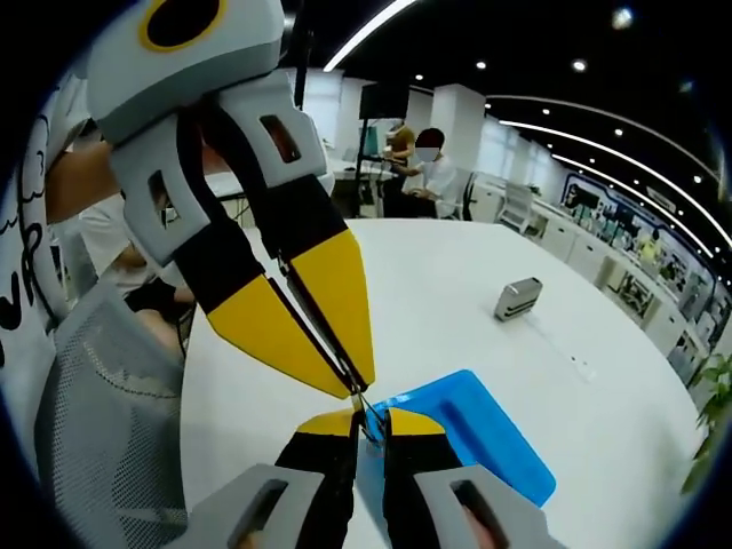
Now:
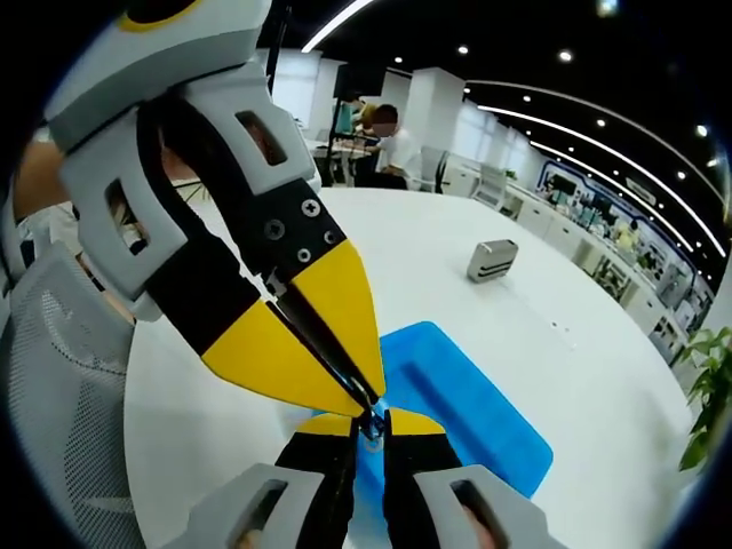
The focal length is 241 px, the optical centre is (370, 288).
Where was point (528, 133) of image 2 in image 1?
[550, 146]
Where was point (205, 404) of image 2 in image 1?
[263, 439]
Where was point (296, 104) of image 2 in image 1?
[323, 125]
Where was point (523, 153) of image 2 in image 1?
[546, 167]
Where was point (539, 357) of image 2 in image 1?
[556, 392]
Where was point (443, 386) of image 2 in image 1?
[470, 423]
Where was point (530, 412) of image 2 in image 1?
[543, 443]
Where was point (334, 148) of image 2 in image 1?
[362, 169]
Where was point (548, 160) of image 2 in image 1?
[570, 173]
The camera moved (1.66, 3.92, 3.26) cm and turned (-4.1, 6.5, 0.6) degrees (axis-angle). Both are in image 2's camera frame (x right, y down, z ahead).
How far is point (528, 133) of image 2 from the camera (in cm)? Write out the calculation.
In image 1: (550, 146)
Lens distortion: too large to triangulate
Estimated depth ≈ 401.7 cm
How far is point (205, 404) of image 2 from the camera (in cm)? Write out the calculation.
In image 1: (263, 439)
Lens distortion: too large to triangulate
Estimated depth ≈ 15.9 cm
